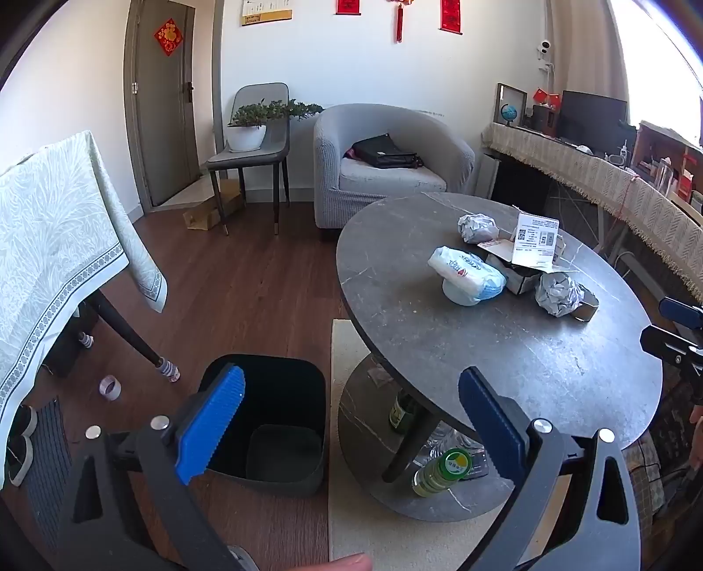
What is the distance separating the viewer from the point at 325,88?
4.167ft

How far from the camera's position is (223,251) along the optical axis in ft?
4.08

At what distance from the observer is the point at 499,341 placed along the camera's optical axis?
191 mm

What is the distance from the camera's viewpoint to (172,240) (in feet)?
4.40

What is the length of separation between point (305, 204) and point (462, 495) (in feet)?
5.62

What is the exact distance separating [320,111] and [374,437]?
4.924 ft

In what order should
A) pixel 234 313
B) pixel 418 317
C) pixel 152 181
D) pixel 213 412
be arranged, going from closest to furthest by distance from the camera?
1. pixel 213 412
2. pixel 418 317
3. pixel 234 313
4. pixel 152 181

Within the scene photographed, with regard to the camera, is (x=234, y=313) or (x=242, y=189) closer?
(x=234, y=313)

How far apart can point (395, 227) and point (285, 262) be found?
0.91 metres

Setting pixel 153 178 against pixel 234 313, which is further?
pixel 153 178

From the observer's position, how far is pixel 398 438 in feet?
1.58

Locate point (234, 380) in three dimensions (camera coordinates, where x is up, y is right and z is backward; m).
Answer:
(-0.037, -0.047, -0.099)

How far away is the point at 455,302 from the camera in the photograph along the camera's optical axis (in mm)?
223

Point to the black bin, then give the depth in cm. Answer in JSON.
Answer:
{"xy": [268, 421], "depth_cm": 60.1}

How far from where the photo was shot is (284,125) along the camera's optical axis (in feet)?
4.25

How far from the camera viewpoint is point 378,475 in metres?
0.42

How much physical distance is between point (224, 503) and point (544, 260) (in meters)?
0.76

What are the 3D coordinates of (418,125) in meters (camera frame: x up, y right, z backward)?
(0.894, 0.372, -1.230)
